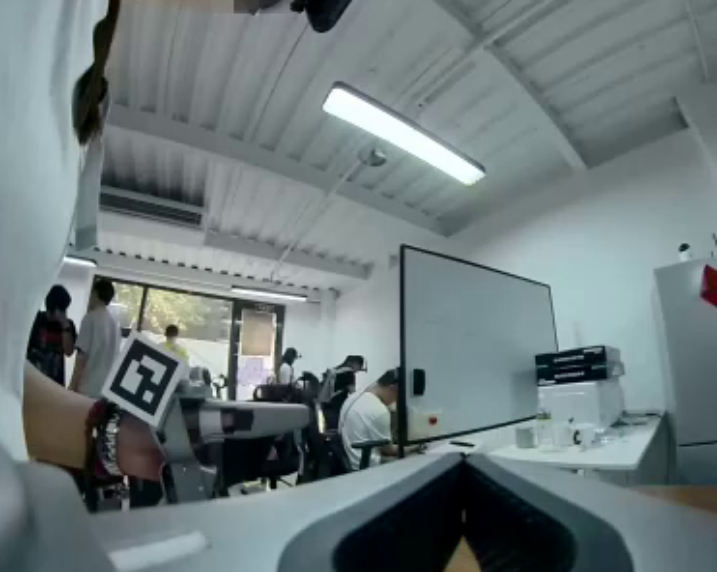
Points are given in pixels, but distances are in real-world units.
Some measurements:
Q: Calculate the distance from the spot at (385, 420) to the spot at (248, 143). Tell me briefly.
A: Estimated: 242 cm.
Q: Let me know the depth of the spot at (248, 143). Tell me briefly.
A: Close to 246 cm.
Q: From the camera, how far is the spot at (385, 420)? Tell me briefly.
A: 178 cm, roughly.
